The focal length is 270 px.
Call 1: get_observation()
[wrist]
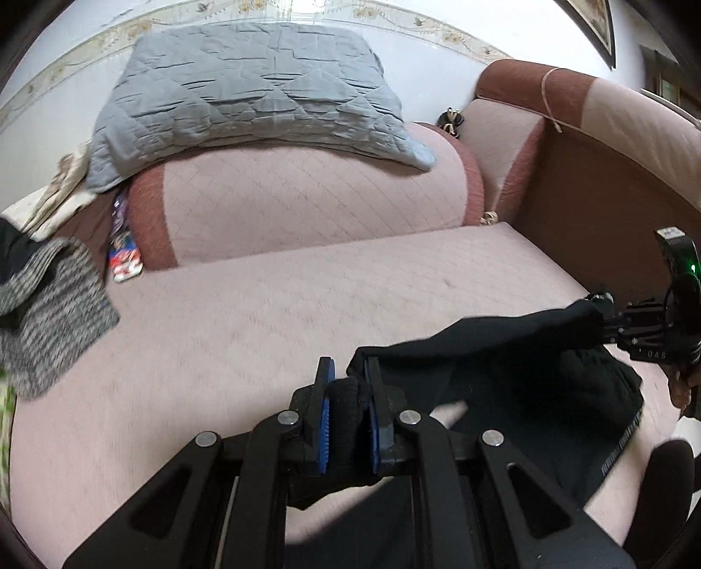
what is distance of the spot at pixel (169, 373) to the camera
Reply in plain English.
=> The depth is 0.246 m.
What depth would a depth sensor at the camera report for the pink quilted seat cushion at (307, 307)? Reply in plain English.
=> The pink quilted seat cushion at (307, 307) sits about 0.350 m away.
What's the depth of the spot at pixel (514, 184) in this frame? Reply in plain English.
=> That's 0.590 m.
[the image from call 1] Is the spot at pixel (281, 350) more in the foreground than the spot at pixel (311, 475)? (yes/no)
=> No
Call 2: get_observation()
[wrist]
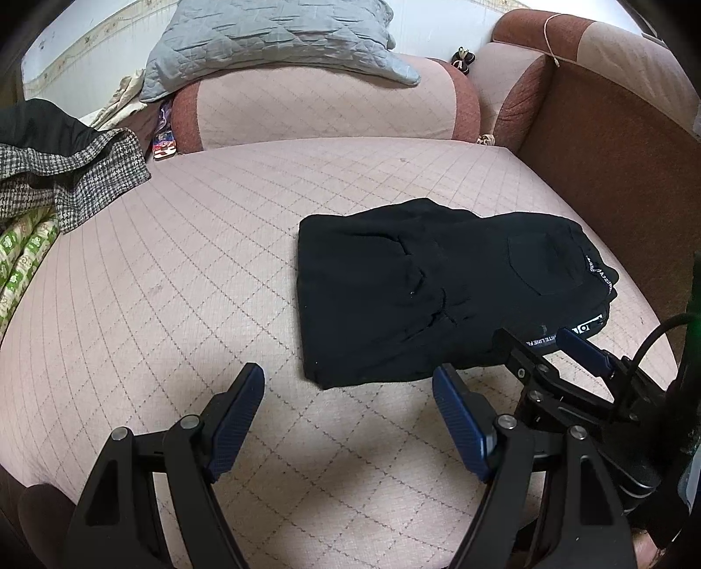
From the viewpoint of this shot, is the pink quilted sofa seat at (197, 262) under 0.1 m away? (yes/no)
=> No
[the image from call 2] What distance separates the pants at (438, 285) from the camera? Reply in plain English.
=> Estimated at 0.231 m.
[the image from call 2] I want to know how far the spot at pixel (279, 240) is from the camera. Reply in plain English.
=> Approximately 0.292 m.
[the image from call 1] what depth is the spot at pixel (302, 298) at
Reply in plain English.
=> 0.361 m from the camera.
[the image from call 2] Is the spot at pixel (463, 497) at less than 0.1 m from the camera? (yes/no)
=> No
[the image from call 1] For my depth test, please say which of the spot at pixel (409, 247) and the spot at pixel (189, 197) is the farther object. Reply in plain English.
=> The spot at pixel (409, 247), by depth.
